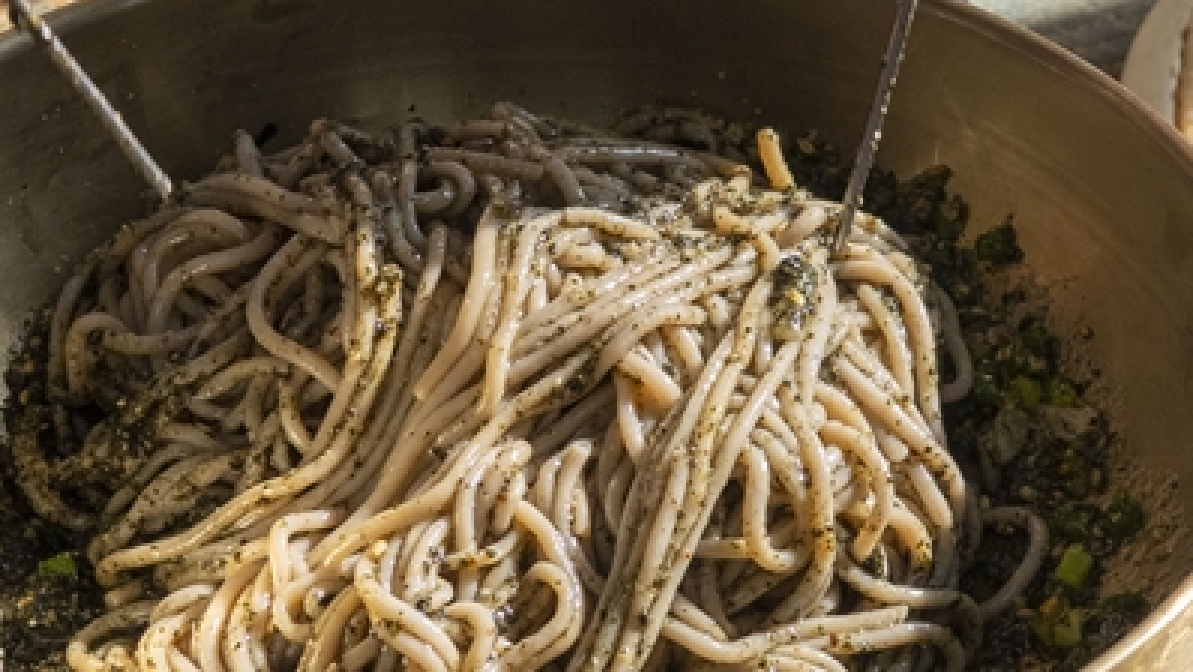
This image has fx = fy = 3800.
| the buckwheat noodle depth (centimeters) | 53 |
